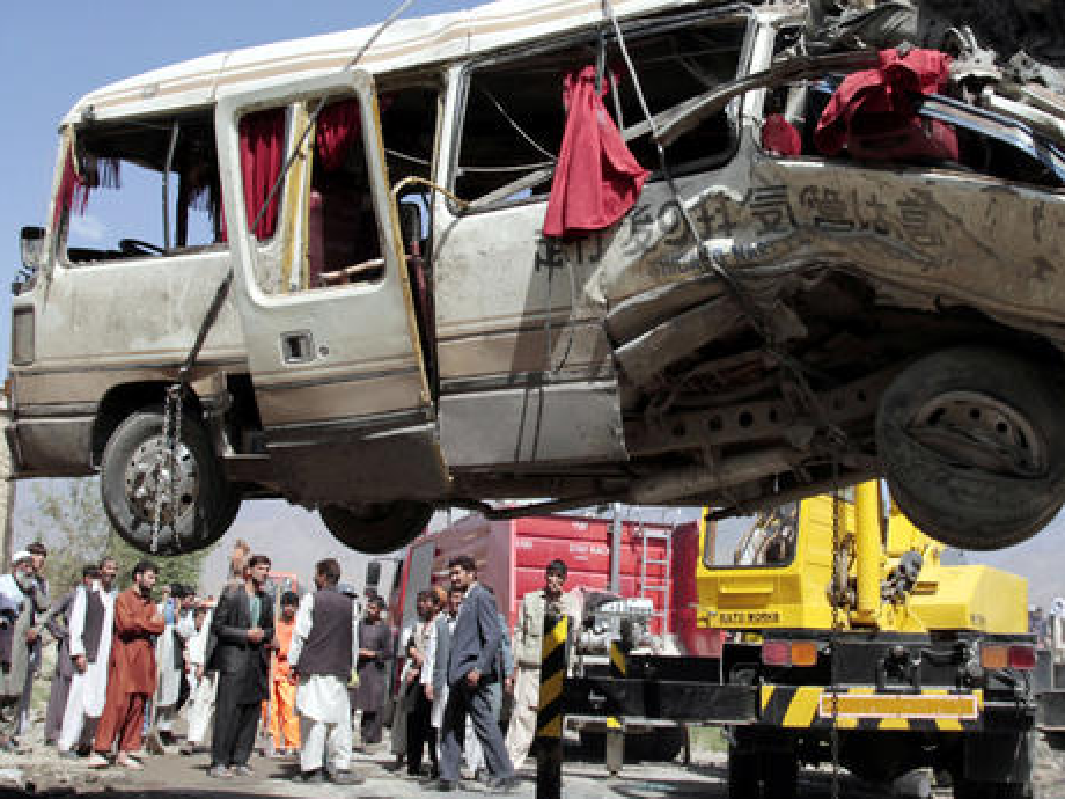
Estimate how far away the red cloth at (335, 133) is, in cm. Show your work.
Opposite edges: (336, 101), (336, 168)
True size ≈ 31.1 cm
Size in the image = 168 - 101 = 67 px
Focal length ≈ 1370 px
Distance = focal length × true size / size in the image = 1370 × 31.1 / 67 = 635.9 cm
